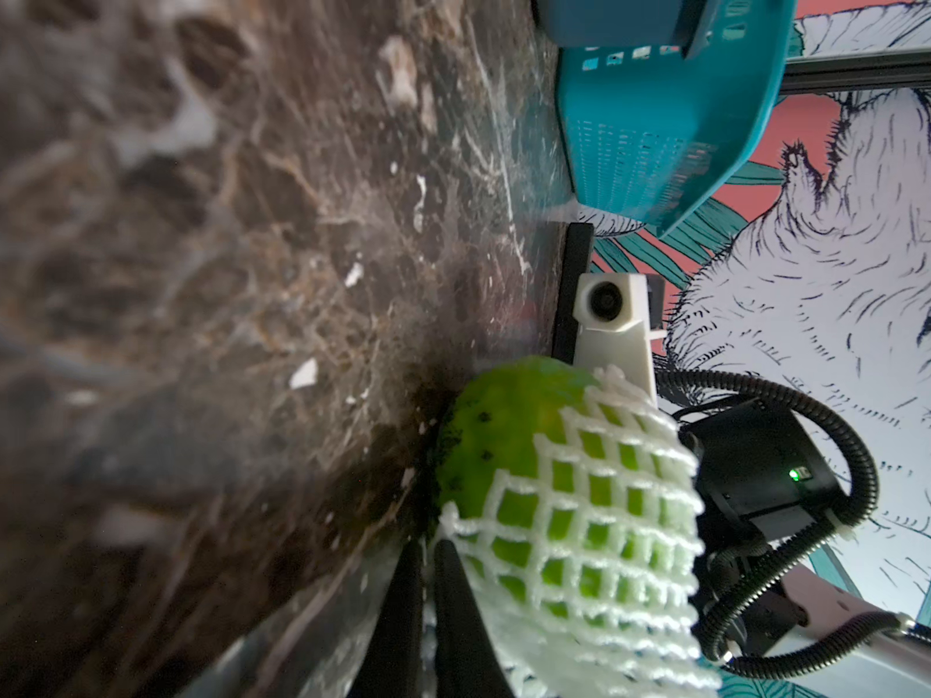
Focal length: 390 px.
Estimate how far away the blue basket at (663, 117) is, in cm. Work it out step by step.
Actual size ≈ 11.1 cm
Opposite edges: (561, 117), (767, 117)
Size in pixels = 767 - 561 = 206 px
Distance = focal length × actual size / size in pixels = 390 × 11.1 / 206 = 21.0 cm
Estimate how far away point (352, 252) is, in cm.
7.2
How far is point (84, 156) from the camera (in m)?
0.034
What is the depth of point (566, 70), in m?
0.243
